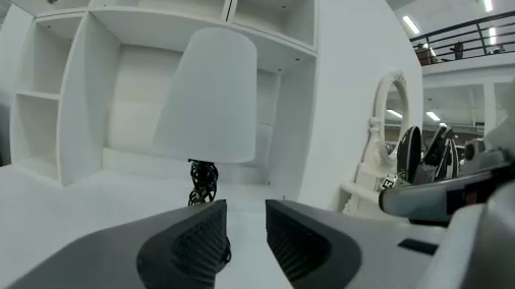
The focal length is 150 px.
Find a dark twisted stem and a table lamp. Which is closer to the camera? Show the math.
Dark twisted stem: pixel (203, 181), depth ≈ 23.4 cm
Table lamp: pixel (205, 97), depth ≈ 17.5 cm
Comparison: 17.5 < 23.4
Closer to the camera: table lamp
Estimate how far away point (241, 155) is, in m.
0.191
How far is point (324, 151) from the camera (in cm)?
75.9
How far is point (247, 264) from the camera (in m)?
0.240
